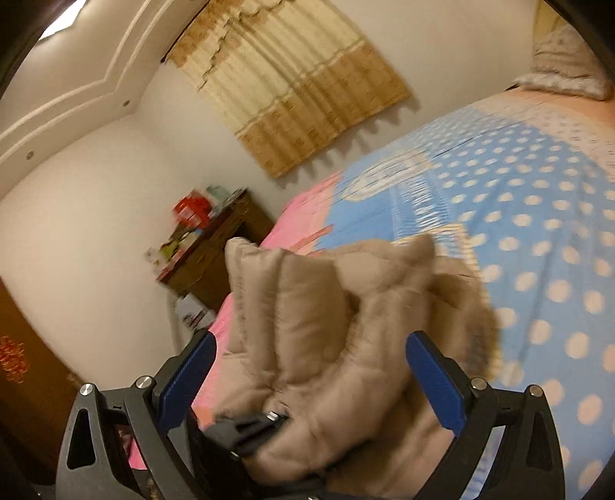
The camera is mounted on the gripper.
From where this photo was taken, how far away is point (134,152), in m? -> 1.74 m
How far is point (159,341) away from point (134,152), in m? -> 1.90 m
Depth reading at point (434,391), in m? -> 0.07 m
